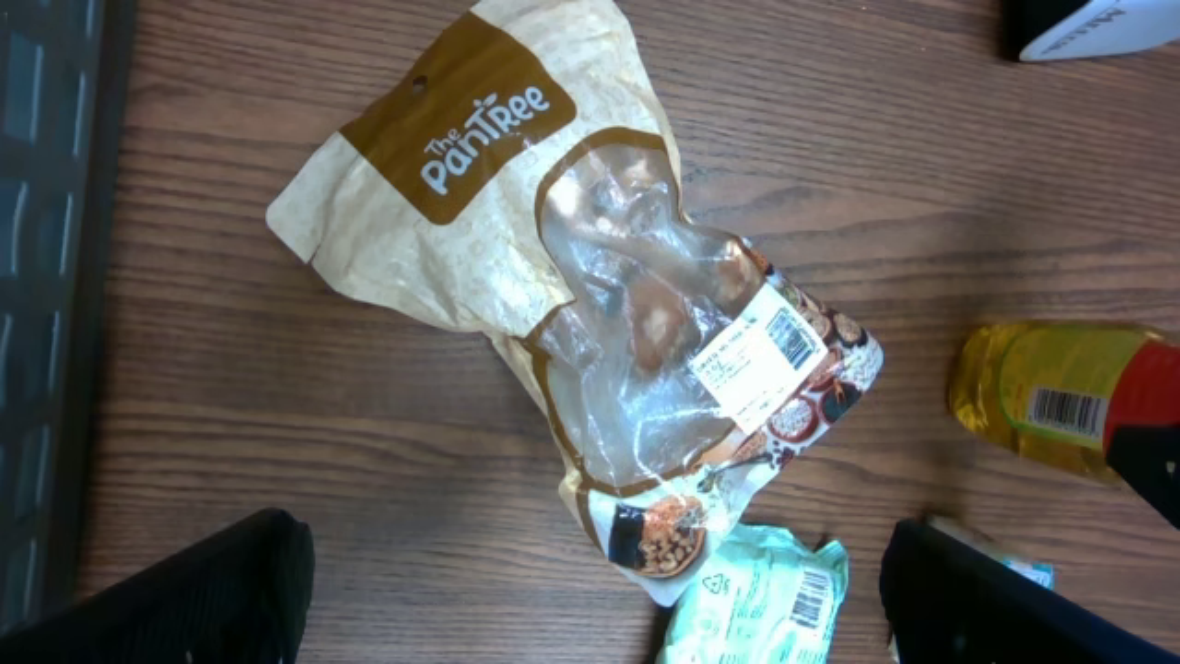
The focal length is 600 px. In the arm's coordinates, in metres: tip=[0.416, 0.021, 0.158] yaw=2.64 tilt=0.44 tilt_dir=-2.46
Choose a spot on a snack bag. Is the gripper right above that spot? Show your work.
Snack bag: pixel (476, 211)
Going straight down, the gripper lands at: (522, 391)
Error right in the picture ≈ -0.018 m
Error up in the picture ≈ 0.069 m
Picture right, in the arm's axes = (cos(yaw), sin(yaw)) = (cos(2.64), sin(2.64)) = (-0.877, 0.481)
Picture up, in the arm's axes = (-sin(yaw), cos(yaw)) = (-0.481, -0.877)
Move = error right · picture right + error up · picture up = -0.018 · (-0.877, 0.481) + 0.069 · (-0.481, -0.877) = (-0.017, -0.069) m
New position = tip + move = (0.416, 0.021) + (-0.017, -0.069) = (0.399, -0.048) m
Length of the move = √((-0.017)² + (-0.069)²) = 0.071 m
Lined up (within 0.02 m)? 0.071 ≥ 0.02, so no
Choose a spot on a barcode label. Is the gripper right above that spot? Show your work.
Barcode label: pixel (1062, 412)
Going straight down, the gripper lands at: (522, 391)
Error right in the picture ≈ 0.199 m
Error up in the picture ≈ -0.001 m
Picture right, in the arm's axes = (cos(yaw), sin(yaw)) = (cos(2.64), sin(2.64)) = (-0.877, 0.481)
Picture up, in the arm's axes = (-sin(yaw), cos(yaw)) = (-0.481, -0.877)
Move = error right · picture right + error up · picture up = 0.199 · (-0.877, 0.481) + (-0.001) · (-0.481, -0.877) = (-0.174, 0.097) m
New position = tip + move = (0.416, 0.021) + (-0.174, 0.097) = (0.242, 0.118) m
Length of the move = √((-0.174)² + 0.097²) = 0.199 m
Lined up (within 0.02 m)? 0.199 ≥ 0.02, so no
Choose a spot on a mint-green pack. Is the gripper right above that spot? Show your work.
Mint-green pack: pixel (764, 596)
Going straight down, the gripper lands at: (522, 391)
Error right in the picture ≈ 0.103 m
Error up in the picture ≈ -0.088 m
Picture right, in the arm's axes = (cos(yaw), sin(yaw)) = (cos(2.64), sin(2.64)) = (-0.877, 0.481)
Picture up, in the arm's axes = (-sin(yaw), cos(yaw)) = (-0.481, -0.877)
Move = error right · picture right + error up · picture up = 0.103 · (-0.877, 0.481) + (-0.088) · (-0.481, -0.877) = (-0.048, 0.127) m
New position = tip + move = (0.416, 0.021) + (-0.048, 0.127) = (0.368, 0.148) m
Length of the move = √((-0.048)² + 0.127²) = 0.136 m
Lined up (within 0.02 m)? 0.136 ≥ 0.02, so no
